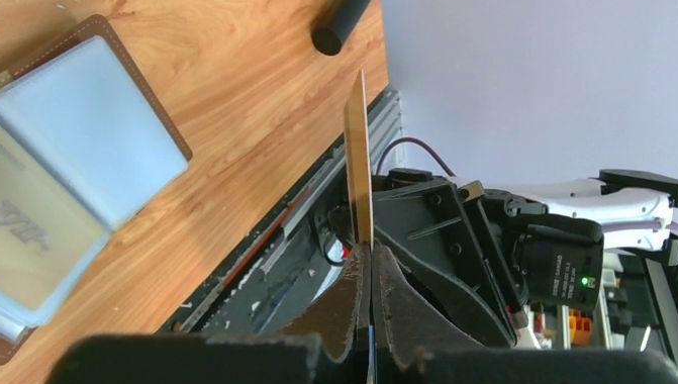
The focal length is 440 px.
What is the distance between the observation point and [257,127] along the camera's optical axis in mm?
417

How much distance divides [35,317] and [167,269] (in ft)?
0.32

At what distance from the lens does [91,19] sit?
0.24 metres

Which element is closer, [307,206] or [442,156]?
[307,206]

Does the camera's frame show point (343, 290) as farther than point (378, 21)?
No

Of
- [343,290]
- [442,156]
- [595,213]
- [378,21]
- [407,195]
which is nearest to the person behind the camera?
[343,290]

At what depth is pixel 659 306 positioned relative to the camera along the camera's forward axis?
11.450 feet

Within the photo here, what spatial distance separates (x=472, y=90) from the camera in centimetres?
76.3

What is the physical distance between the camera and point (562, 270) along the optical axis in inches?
11.30

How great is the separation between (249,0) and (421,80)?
0.46 m

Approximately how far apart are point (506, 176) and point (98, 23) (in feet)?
2.43

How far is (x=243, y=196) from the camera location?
404 millimetres

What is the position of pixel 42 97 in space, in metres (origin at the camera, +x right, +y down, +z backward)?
(-0.143, -0.046, -0.223)

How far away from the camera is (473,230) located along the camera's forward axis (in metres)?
0.24

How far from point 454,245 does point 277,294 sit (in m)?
0.28

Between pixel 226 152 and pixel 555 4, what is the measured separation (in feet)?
1.85

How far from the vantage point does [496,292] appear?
0.23 m

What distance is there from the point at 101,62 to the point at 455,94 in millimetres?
647

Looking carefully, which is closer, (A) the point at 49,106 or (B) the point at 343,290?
(B) the point at 343,290

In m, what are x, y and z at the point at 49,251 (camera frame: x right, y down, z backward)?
(-0.149, 0.031, -0.236)

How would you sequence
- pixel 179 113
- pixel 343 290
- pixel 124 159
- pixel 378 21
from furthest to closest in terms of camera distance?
pixel 378 21, pixel 179 113, pixel 124 159, pixel 343 290

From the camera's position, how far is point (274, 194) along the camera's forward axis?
1.485ft

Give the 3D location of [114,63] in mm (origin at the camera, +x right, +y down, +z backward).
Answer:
(-118, -68, -242)
